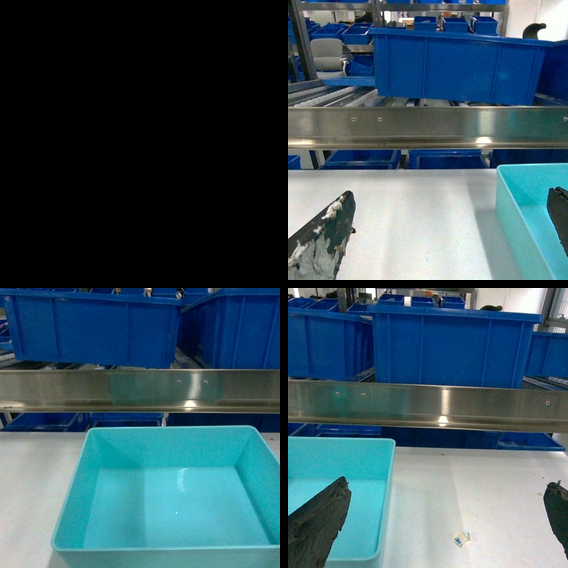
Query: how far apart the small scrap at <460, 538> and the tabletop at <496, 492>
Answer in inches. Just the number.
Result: 5.7
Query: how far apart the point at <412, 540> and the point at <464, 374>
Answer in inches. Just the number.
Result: 13.7
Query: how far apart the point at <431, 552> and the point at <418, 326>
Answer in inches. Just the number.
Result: 16.2
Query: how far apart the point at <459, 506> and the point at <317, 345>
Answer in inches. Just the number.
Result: 21.4
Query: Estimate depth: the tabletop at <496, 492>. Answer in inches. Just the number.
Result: 19.0
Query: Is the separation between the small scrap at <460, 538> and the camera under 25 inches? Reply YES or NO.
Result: YES
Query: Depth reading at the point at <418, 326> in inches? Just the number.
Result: 18.5
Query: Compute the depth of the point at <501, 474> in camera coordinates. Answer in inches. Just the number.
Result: 21.1
